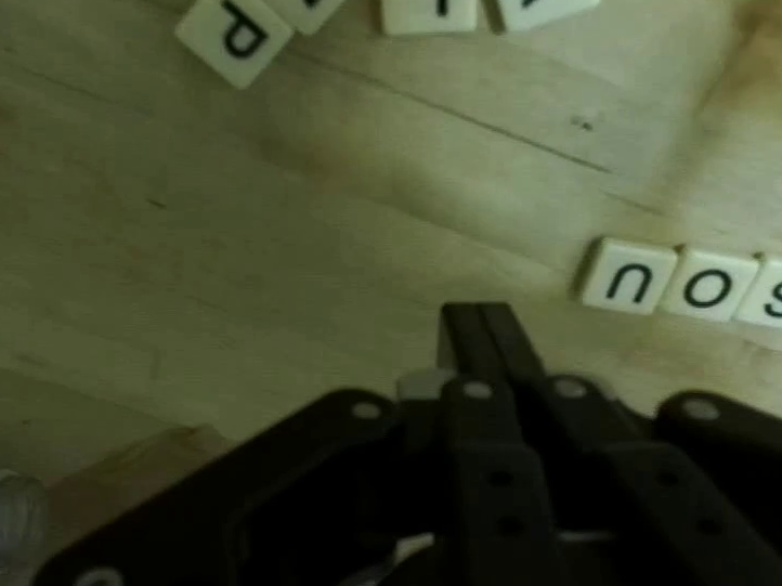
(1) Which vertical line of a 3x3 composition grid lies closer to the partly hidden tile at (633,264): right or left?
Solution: right
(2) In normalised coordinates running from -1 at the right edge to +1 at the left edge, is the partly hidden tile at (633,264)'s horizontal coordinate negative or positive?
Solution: negative
